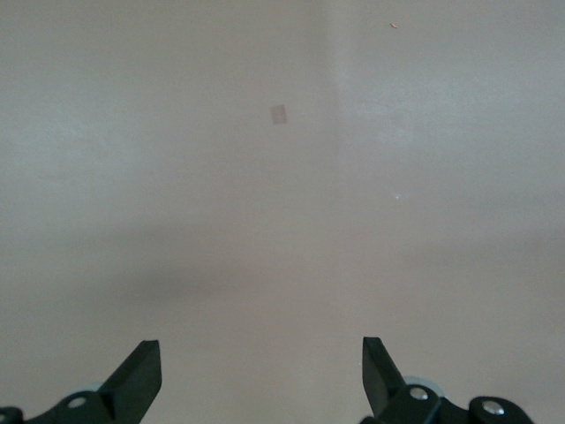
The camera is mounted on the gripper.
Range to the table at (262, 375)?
63.5cm
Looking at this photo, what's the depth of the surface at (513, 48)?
55.5cm
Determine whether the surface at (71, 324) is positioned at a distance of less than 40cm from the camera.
no
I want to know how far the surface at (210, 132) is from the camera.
56.8cm
